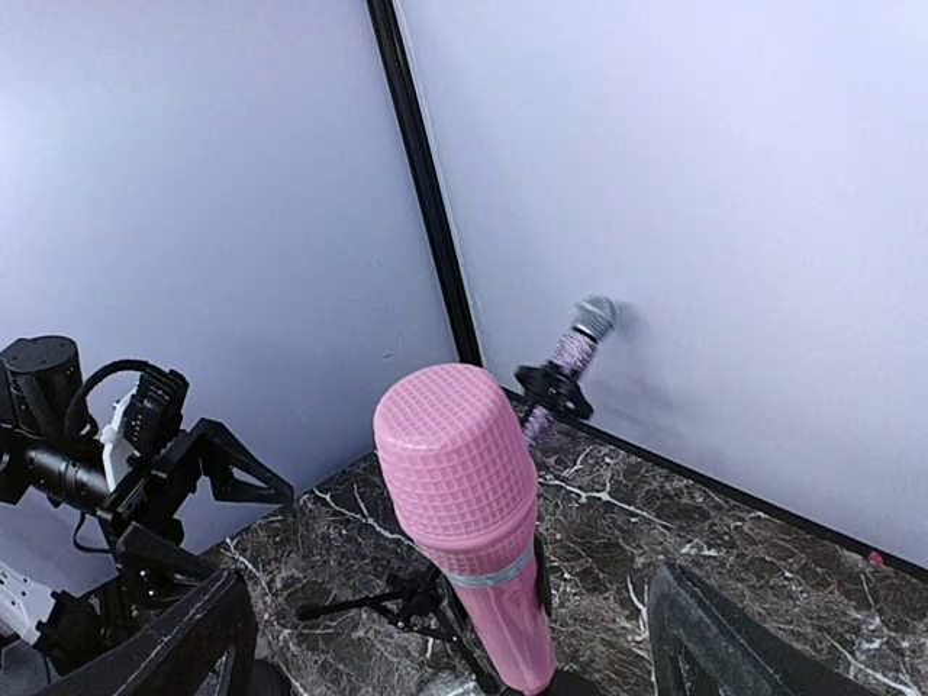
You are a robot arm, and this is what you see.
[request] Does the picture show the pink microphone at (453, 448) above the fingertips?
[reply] Yep
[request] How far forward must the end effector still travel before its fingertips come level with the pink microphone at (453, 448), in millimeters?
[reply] 37
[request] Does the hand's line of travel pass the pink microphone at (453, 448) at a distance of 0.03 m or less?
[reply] Yep
